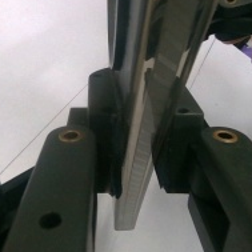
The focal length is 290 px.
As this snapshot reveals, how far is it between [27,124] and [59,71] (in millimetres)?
69

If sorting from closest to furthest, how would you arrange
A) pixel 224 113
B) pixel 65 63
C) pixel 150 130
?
1. pixel 150 130
2. pixel 65 63
3. pixel 224 113

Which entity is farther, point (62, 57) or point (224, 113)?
point (224, 113)

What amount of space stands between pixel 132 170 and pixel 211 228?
1.20 inches

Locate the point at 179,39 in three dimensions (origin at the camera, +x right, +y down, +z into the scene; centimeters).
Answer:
(1.1, -1.9, 6.3)

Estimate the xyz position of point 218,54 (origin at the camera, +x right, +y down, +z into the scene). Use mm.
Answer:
(135, -107, 431)

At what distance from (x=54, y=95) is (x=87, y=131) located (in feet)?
0.580

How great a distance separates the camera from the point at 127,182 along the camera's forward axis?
0.325 feet

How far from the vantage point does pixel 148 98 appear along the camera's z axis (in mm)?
75

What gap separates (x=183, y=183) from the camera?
95 millimetres

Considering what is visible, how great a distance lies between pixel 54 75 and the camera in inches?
10.28

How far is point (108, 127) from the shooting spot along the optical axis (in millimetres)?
87

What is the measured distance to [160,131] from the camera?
0.278 ft

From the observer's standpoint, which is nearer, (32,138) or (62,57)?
(32,138)

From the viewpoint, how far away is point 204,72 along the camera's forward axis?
388 millimetres

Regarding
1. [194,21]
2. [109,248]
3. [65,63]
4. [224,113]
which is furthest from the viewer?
[224,113]

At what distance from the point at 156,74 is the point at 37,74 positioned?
20.5 centimetres

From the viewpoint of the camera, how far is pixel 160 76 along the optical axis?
0.071m

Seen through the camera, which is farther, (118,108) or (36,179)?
(118,108)

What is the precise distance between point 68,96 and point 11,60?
5.9 cm

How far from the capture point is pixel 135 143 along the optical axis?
87mm

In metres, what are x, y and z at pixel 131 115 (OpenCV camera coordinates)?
(0.001, -0.003, 0.080)

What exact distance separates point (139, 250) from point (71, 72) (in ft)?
0.543
